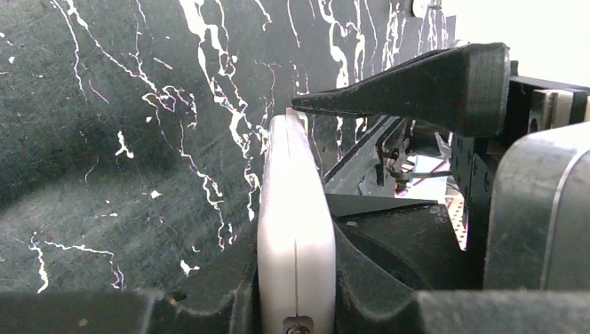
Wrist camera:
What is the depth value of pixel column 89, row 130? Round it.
~18 centimetres
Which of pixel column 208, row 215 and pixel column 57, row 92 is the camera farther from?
pixel column 208, row 215
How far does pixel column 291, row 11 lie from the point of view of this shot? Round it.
~28 centimetres
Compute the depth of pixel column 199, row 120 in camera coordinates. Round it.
~24 centimetres
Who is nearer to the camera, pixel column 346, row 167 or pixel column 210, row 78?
pixel column 210, row 78
